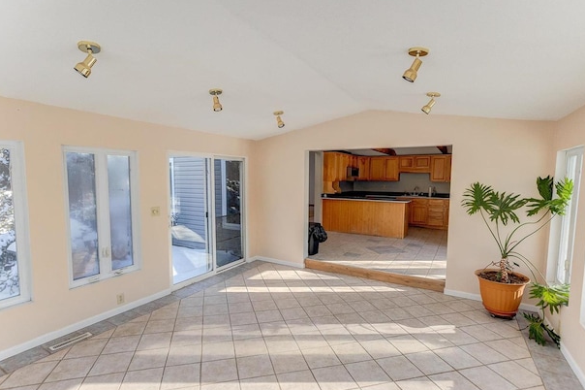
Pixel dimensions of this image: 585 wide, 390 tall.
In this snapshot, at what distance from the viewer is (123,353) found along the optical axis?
270 cm

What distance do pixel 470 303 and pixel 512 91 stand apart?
2.59 meters

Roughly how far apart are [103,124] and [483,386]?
4.27 metres

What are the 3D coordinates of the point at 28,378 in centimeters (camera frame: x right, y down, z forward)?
(-207, 144, 234)

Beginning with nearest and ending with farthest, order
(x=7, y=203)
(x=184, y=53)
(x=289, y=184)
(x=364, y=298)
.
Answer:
(x=184, y=53), (x=7, y=203), (x=364, y=298), (x=289, y=184)

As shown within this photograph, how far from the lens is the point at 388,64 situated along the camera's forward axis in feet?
7.80

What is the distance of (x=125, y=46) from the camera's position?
2.00 metres

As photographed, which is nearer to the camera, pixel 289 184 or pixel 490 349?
pixel 490 349

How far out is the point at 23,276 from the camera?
2.73 metres

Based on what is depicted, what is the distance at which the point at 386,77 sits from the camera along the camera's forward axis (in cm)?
272

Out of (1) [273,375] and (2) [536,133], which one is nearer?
(1) [273,375]

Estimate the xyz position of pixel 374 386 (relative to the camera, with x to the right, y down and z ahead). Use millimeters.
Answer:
(619, 1449, 2325)

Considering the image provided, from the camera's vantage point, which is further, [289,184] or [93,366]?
[289,184]

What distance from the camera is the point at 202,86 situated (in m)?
2.87

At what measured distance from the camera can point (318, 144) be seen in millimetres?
5033

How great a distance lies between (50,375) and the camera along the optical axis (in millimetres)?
2388

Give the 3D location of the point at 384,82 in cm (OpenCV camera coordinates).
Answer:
(86, -106, 291)

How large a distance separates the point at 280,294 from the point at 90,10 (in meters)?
3.55

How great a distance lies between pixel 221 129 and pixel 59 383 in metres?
3.39

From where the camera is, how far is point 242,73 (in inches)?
105

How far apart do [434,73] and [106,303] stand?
13.1 ft

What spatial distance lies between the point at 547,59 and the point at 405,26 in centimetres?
97

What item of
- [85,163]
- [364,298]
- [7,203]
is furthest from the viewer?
[364,298]
